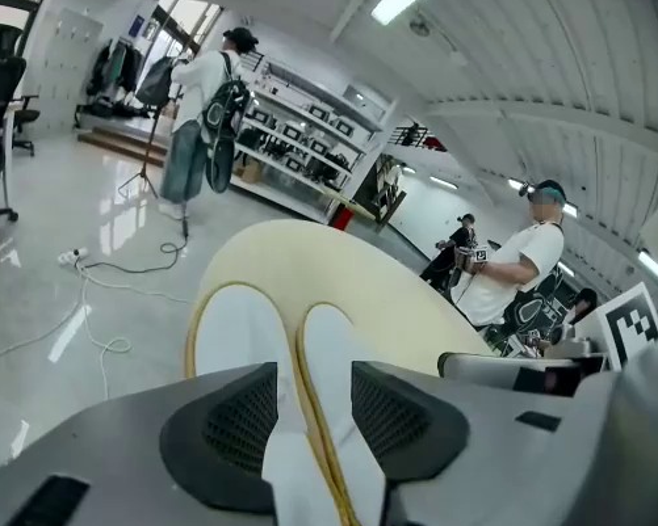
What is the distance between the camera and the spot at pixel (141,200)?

about 137.7 cm

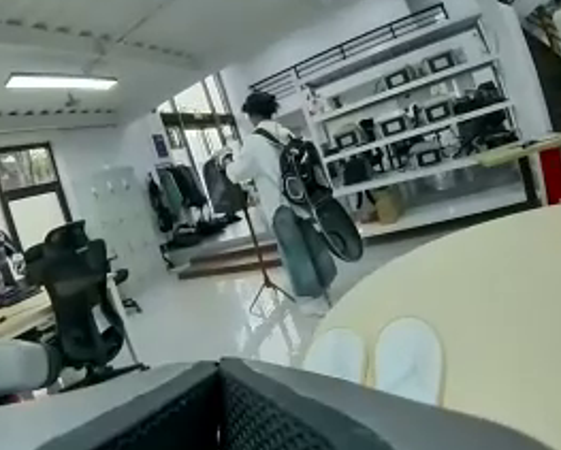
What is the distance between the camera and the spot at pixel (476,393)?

about 37.2 cm

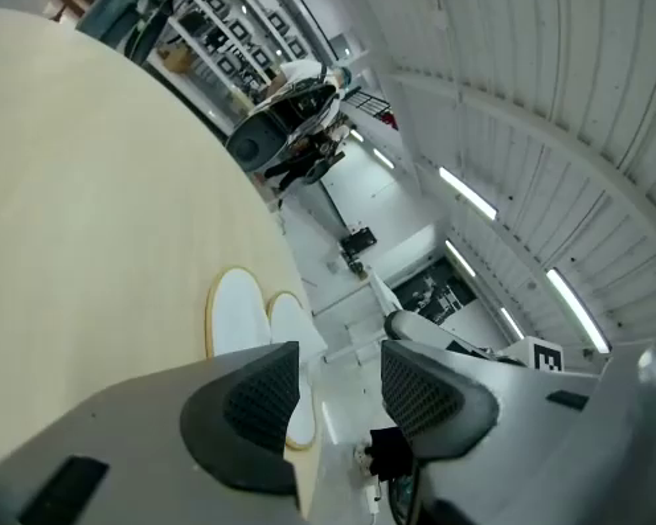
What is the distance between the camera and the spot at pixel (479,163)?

about 236.0 cm

